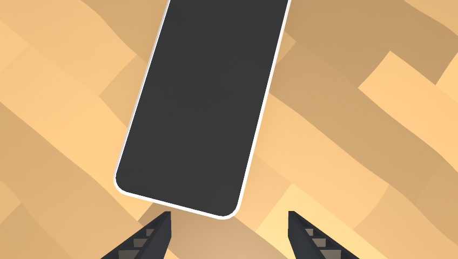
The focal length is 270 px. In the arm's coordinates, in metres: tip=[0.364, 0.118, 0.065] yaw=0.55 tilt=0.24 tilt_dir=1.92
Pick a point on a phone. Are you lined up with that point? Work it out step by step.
Phone: pixel (202, 104)
Spot straight below the gripper: (229, 222)
Gap right in the picture ≈ -0.016 m
Gap up in the picture ≈ 0.065 m
Picture right, in the arm's axes = (cos(yaw), sin(yaw)) = (cos(0.55), sin(0.55)) = (0.853, 0.523)
Picture up, in the arm's axes = (-sin(yaw), cos(yaw)) = (-0.523, 0.853)
Move = gap right · picture right + gap up · picture up = -0.016 · (0.853, 0.523) + 0.065 · (-0.523, 0.853) = (-0.048, 0.047) m
New position = tip + move = (0.364, 0.118) + (-0.048, 0.047) = (0.316, 0.165) m
Length of the move = √((-0.048)² + 0.047²) = 0.067 m
Lined up (within 0.02 m)? 0.067 ≥ 0.02, so no
